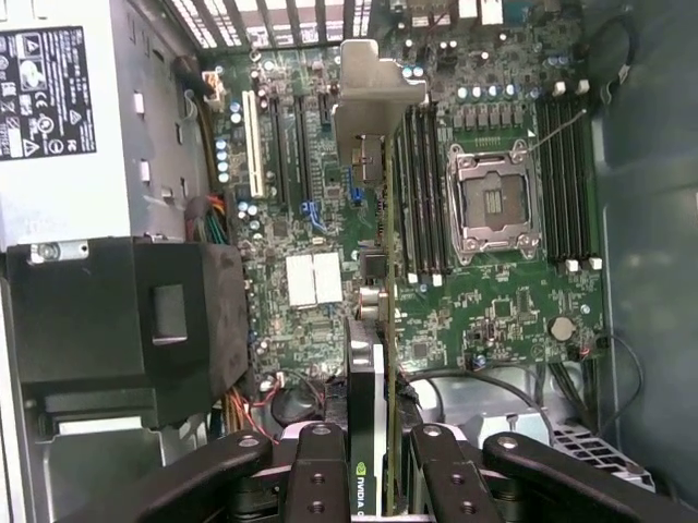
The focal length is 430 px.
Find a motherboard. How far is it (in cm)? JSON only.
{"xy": [497, 271], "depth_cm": 36.8}
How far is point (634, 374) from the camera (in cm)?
34.2
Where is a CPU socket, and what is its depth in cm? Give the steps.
Location: (493, 191)
Opposite edges: (489, 152), (497, 251)
Apparent size = √((497 − 489)² + (251 − 152)²) = 99 px
Actual size ≈ 8.4 cm
Distance = focal length × actual size / apparent size = 430 × 8.4 / 99 = 36.5 cm
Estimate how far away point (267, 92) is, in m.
0.359
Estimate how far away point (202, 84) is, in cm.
30.5
